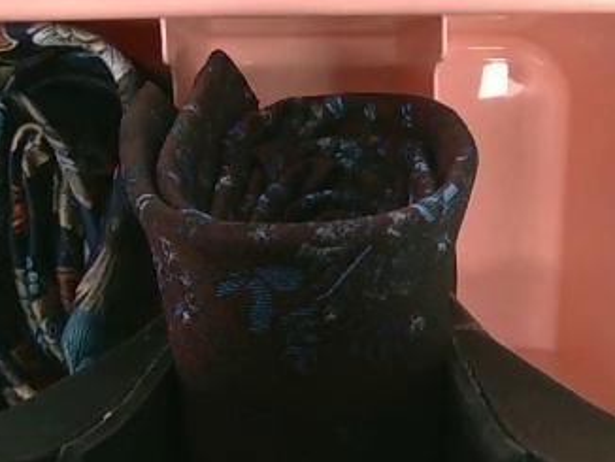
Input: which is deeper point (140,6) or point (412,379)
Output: point (140,6)
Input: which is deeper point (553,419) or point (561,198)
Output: point (561,198)
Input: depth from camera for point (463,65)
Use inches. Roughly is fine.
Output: 9 in
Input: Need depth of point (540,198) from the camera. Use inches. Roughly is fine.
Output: 10 in
